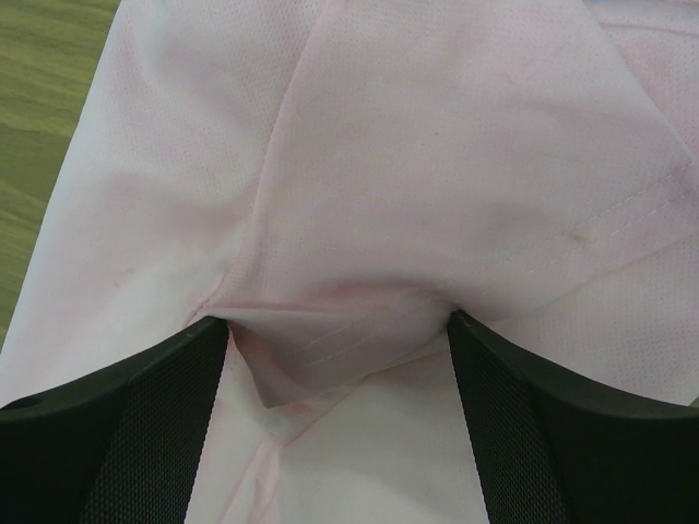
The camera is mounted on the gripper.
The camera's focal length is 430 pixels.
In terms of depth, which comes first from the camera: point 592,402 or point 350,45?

Point 592,402.

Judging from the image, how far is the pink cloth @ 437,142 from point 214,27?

8.3cm.

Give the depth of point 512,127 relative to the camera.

13.0cm.

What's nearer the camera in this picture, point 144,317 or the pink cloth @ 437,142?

The pink cloth @ 437,142.

